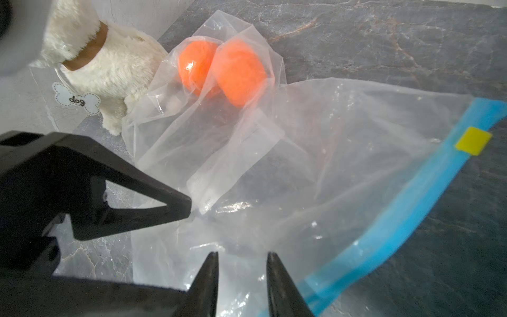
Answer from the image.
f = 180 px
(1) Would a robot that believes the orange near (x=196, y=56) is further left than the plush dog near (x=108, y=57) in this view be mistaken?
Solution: yes
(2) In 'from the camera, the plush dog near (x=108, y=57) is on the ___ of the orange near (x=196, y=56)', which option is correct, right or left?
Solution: left
